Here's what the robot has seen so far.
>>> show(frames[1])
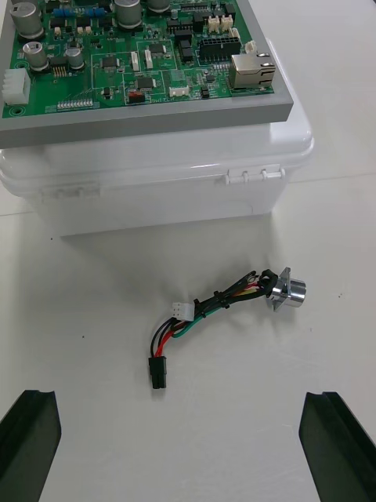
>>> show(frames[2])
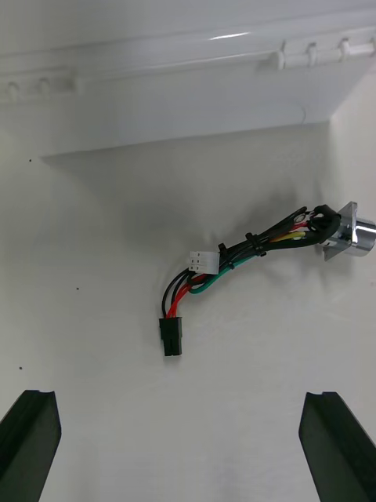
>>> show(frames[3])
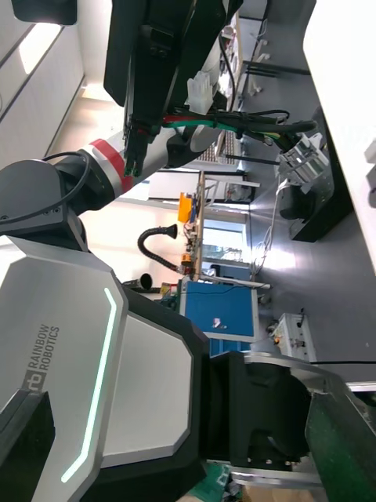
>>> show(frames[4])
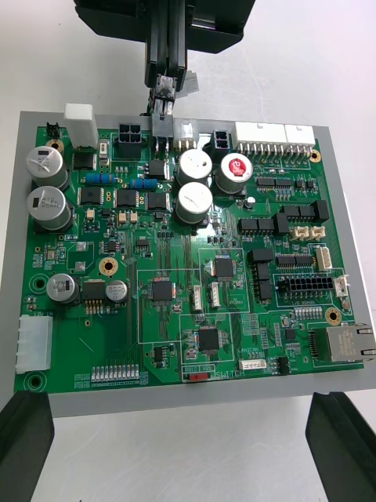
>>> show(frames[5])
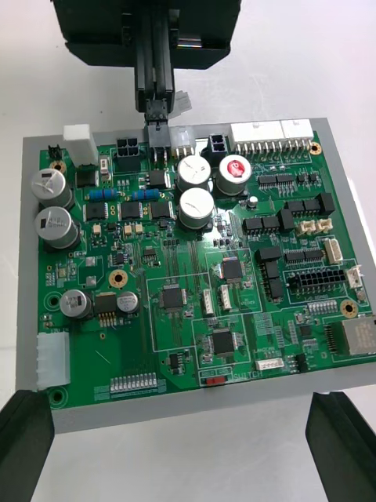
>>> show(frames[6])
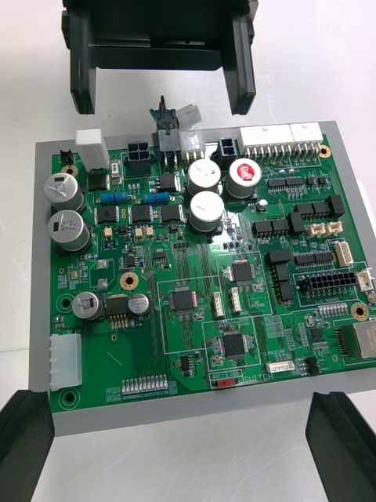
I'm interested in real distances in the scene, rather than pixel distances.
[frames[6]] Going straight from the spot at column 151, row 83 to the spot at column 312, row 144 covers 0.297 m.
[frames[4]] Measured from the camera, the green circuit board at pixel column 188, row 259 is 0.162 m away.
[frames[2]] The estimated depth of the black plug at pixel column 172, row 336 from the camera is 0.210 m.
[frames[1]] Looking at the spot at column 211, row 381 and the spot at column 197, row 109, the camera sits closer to the spot at column 197, row 109.
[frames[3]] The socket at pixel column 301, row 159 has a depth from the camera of 0.231 m.
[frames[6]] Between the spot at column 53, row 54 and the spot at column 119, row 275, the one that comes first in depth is the spot at column 119, row 275.
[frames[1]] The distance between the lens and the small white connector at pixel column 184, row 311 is 0.266 m.
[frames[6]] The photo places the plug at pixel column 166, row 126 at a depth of 0.181 m.
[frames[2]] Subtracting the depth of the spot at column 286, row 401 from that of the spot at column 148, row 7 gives -0.085 m.
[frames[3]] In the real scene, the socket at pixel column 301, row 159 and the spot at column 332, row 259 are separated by 1.888 m, point to point.
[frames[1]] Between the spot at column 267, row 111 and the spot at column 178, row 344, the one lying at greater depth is the spot at column 178, row 344.
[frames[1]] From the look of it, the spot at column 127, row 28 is 0.224 m from the camera.
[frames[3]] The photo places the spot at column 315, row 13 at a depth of 0.790 m.
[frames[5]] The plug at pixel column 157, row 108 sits 0.181 m from the camera.
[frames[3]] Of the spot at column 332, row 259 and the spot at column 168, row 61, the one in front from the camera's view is the spot at column 168, row 61.
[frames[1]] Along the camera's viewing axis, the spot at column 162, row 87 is 0.200 m out.
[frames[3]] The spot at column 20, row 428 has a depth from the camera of 0.080 m.
